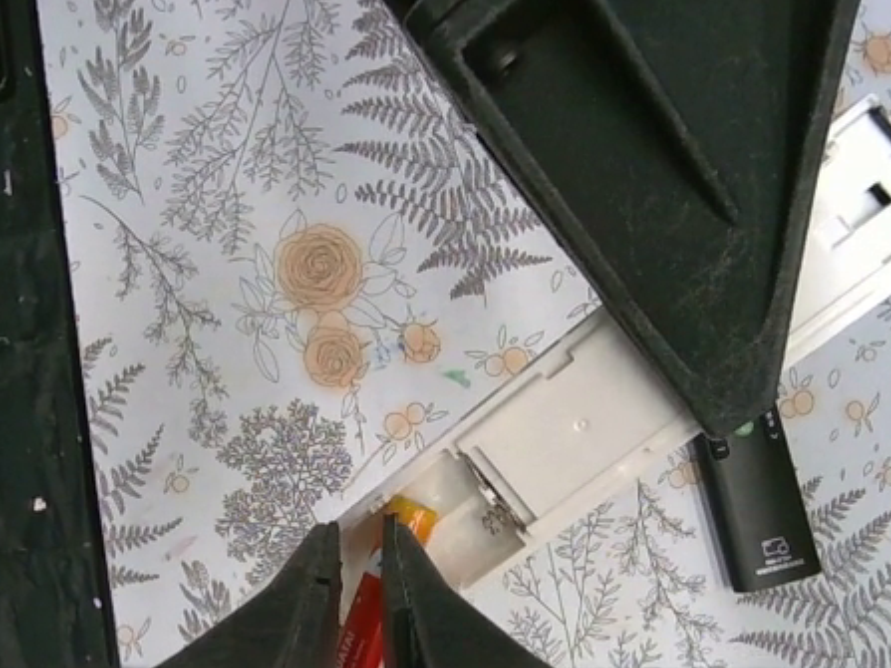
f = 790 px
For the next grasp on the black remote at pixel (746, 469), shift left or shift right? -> right
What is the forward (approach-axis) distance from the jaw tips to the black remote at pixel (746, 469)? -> 12.8 cm
